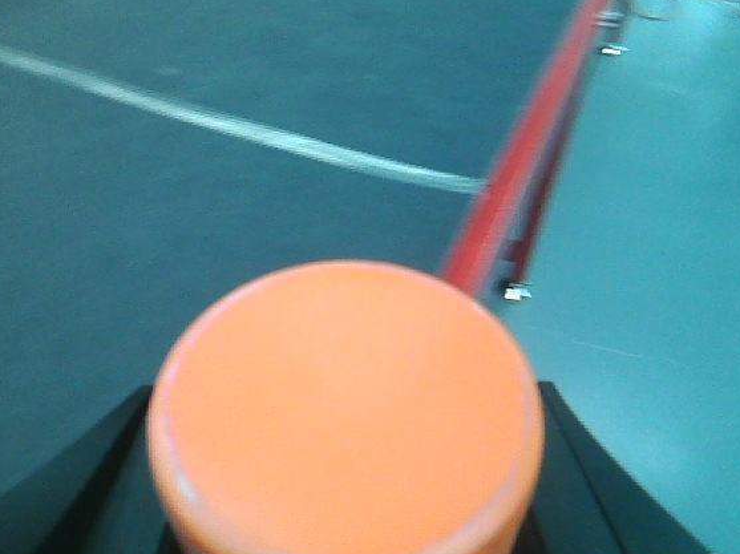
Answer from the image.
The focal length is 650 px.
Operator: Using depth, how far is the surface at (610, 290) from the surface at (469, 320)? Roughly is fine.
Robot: Somewhere around 192 cm.
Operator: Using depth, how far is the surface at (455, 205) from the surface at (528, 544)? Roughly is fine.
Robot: Somewhere around 56 cm.
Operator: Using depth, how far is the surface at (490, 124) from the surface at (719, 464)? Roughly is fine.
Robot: Somewhere around 120 cm.
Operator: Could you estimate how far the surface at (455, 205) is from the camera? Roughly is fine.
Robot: About 64 cm from the camera.
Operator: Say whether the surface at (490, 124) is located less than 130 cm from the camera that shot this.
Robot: yes
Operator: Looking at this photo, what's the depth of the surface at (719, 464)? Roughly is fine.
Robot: About 156 cm from the camera.
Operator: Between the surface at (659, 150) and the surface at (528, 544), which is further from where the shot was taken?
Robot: The surface at (659, 150) sits farther back.
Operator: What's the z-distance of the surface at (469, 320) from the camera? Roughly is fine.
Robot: 10 cm, roughly.
